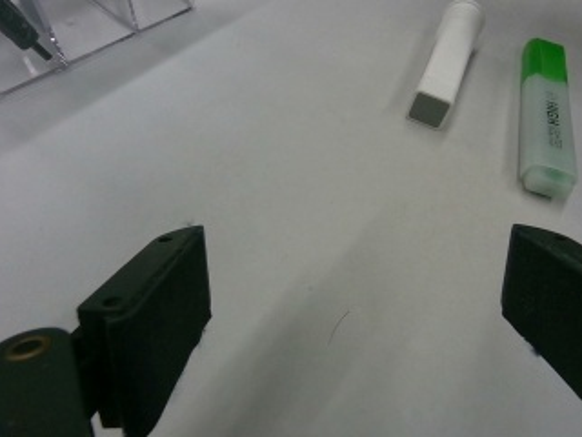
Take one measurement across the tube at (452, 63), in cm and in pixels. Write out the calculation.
Real size ~ 1.9 cm
Opposite edges: (432, 56), (466, 68)
Apparent size = sqrt((466 - 432)**2 + (68 - 56)**2) = 36 px
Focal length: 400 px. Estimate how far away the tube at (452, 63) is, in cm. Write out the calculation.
Distance from the camera = focal length * real size / apparent size = 400 * 1.9 / 36 = 21.1 cm
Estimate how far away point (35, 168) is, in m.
0.16
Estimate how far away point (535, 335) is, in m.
0.09
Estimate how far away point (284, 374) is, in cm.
13.4
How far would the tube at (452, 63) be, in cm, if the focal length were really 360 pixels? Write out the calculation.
Distance from the camera = focal length * real size / apparent size = 360 * 1.9 / 36 = 19.0 cm
